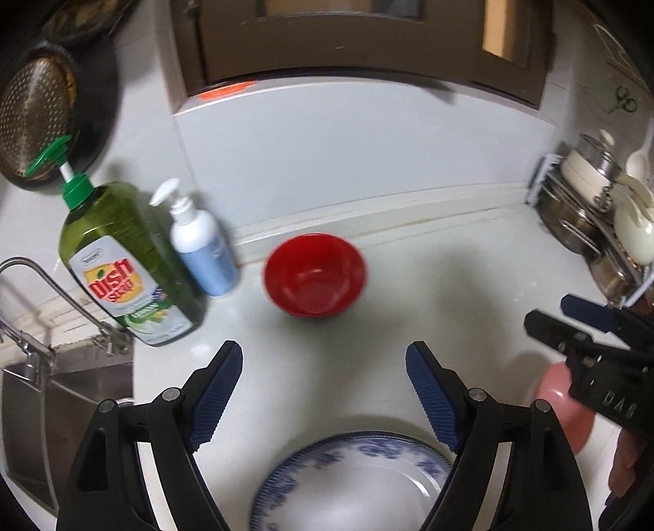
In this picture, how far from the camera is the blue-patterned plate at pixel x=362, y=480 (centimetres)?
18.8
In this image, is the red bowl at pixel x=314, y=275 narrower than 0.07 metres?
No.
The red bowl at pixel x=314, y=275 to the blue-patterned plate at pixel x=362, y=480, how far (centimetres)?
25.3
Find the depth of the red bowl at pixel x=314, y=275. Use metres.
0.328
